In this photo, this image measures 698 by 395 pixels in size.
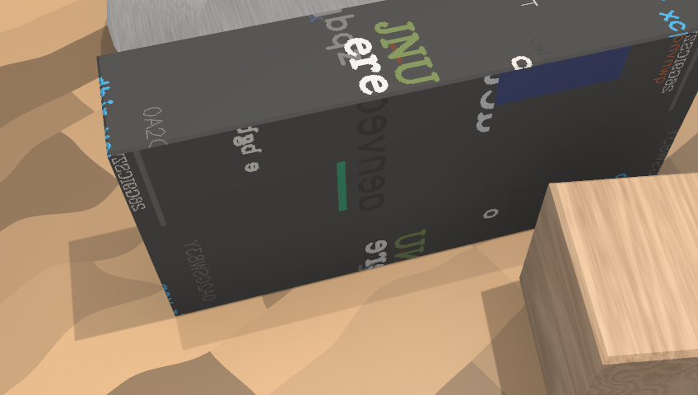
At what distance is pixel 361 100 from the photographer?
20.2 cm

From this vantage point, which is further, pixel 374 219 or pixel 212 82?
pixel 374 219

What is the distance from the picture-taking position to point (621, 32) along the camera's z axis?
0.706 ft

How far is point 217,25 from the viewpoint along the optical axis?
345 mm

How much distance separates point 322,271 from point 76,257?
0.090 meters

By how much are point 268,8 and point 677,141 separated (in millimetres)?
185

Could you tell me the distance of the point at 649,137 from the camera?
0.252 m

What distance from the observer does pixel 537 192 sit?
26.1 cm

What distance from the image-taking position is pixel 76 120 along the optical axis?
0.317 m

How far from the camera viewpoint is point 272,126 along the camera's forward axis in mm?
200

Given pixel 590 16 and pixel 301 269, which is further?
pixel 301 269

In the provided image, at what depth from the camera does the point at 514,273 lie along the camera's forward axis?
0.269 metres

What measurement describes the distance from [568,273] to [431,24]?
8.0cm

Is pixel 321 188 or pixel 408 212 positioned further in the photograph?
pixel 408 212

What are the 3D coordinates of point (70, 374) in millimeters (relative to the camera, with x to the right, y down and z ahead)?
(-91, 58, 250)

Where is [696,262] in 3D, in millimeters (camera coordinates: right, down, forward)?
(93, 17, 205)

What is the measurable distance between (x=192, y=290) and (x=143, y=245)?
3.9cm
